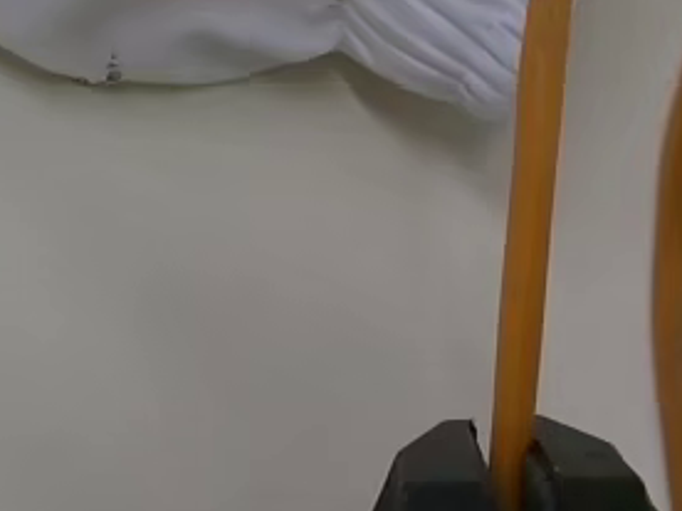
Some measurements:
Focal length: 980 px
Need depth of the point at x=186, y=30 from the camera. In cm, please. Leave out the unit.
13.2

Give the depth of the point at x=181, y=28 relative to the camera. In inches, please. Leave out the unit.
5.2

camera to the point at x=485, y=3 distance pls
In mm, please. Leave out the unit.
138

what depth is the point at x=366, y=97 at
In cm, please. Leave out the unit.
14.6

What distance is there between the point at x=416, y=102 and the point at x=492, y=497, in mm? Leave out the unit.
86

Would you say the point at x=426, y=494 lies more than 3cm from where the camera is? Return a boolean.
True

